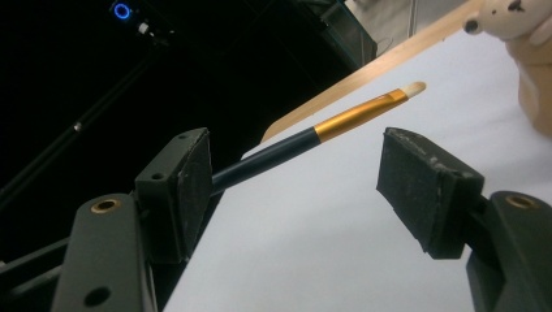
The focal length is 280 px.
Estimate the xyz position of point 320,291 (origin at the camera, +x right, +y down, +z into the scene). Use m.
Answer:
(0.036, 0.109, 0.225)

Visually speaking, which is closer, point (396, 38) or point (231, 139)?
point (231, 139)

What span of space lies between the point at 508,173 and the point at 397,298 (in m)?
0.104

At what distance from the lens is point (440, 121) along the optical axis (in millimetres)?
243

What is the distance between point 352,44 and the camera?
1.783m

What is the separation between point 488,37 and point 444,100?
7.7cm

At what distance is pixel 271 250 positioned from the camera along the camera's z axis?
0.310 metres

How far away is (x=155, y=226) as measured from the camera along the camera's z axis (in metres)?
0.076

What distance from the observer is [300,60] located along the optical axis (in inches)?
53.26

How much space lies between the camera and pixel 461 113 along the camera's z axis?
0.231 meters

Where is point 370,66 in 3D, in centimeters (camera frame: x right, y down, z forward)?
(15.3, -14.4, 45.7)

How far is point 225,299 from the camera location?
315mm

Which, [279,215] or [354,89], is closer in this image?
[279,215]

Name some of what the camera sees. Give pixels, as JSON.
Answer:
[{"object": "brush", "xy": [313, 134]}]

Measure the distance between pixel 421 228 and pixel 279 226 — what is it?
0.256 m

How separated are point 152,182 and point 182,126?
1277 mm

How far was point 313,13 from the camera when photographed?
139.7 centimetres

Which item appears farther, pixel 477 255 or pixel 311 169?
pixel 311 169
